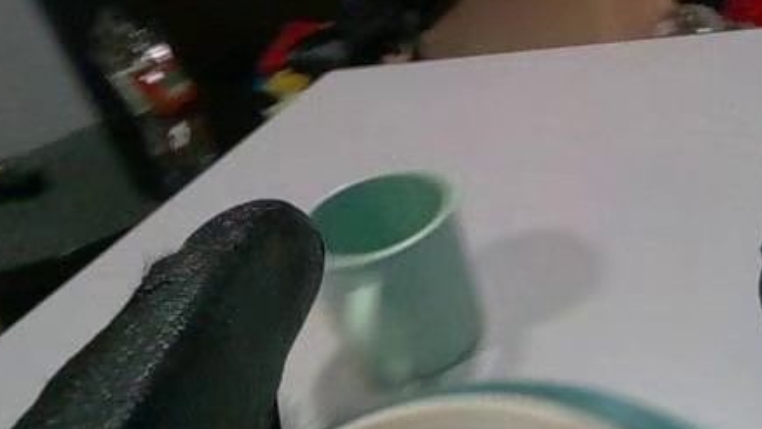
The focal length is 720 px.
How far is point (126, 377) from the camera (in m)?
0.061
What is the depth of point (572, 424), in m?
0.195
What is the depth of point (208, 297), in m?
0.071
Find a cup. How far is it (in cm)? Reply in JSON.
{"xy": [398, 271], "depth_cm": 29.0}
